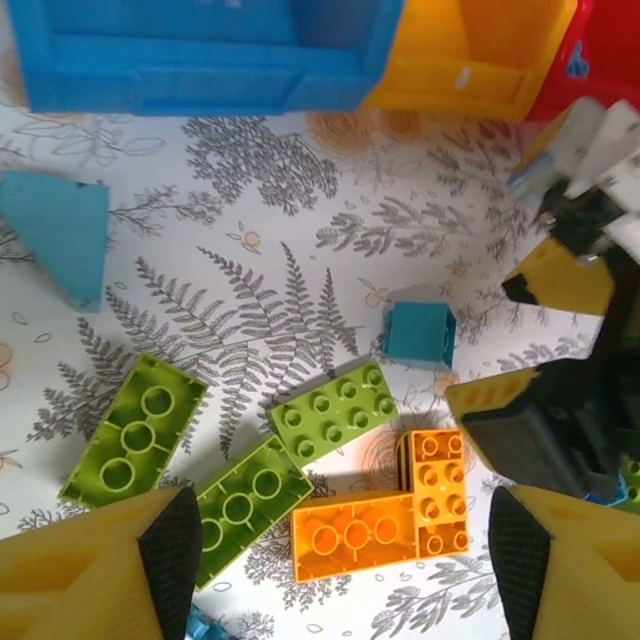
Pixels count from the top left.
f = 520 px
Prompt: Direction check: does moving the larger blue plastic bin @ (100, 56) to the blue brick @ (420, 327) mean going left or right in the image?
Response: right

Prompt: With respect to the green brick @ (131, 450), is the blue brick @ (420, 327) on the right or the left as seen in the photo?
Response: right

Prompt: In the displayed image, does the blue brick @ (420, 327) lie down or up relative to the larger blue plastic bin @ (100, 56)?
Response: down

